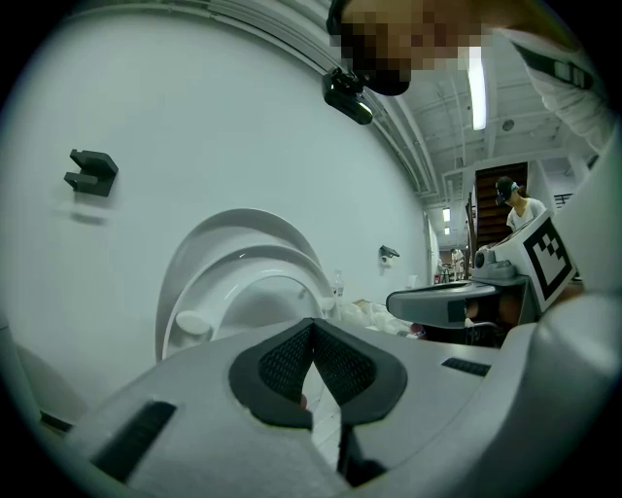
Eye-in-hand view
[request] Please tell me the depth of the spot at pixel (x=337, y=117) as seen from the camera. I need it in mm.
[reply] That's 977 mm.
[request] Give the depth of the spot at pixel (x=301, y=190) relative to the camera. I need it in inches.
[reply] Somewhere near 26 in.
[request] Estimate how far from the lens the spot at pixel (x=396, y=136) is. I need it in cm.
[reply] Roughly 155 cm.
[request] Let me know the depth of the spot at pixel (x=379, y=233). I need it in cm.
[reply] 120 cm, roughly.
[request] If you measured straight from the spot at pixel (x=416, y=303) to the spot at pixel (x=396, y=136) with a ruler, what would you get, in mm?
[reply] They're about 2384 mm apart.
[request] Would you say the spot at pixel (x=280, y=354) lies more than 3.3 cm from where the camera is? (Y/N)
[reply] Y
